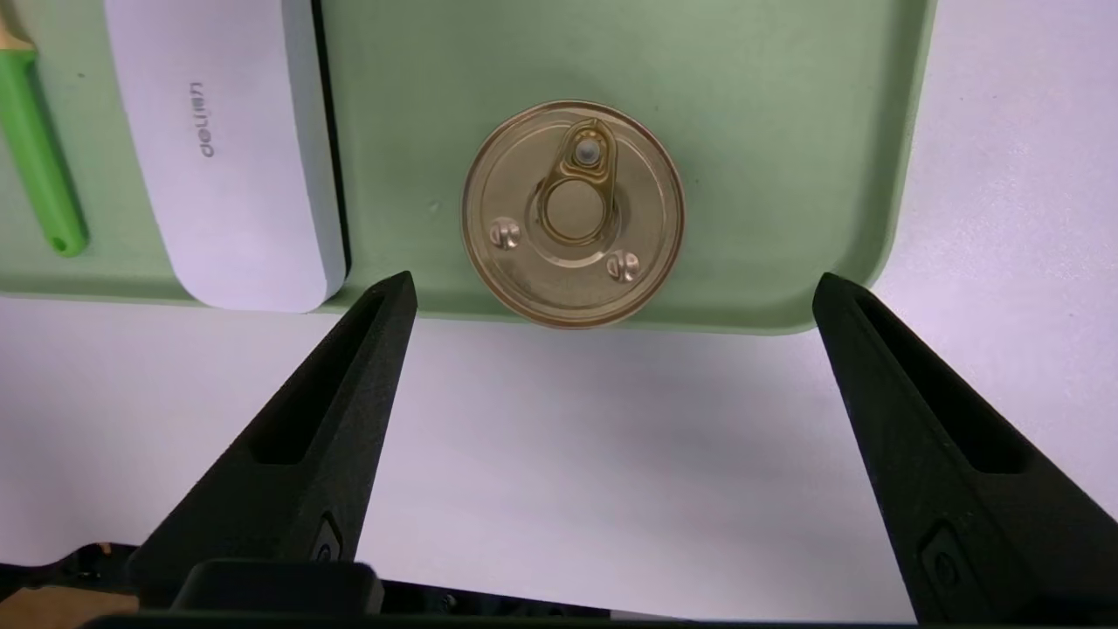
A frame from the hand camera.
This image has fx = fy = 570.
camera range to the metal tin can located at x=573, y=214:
16.5 cm
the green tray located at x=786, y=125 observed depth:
18.0 cm
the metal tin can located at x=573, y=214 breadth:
6.5 cm
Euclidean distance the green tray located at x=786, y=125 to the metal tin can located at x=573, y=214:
7.6 cm
